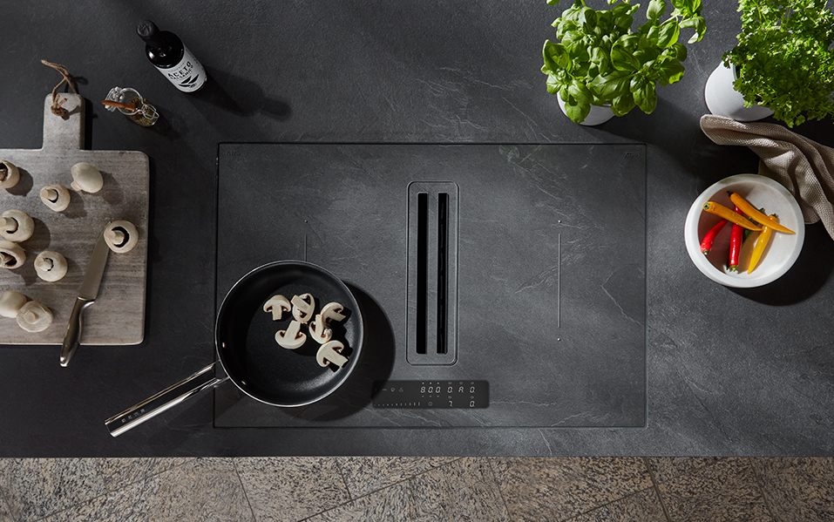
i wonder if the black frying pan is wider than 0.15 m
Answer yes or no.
Yes
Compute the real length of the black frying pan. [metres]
Around 0.50 m
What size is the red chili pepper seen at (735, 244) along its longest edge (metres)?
Around 0.12 m
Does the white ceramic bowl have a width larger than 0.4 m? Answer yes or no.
No
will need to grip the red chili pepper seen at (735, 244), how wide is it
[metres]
Around 0.02 m
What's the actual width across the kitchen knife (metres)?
Around 0.03 m
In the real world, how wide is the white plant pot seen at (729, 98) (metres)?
Around 0.11 m
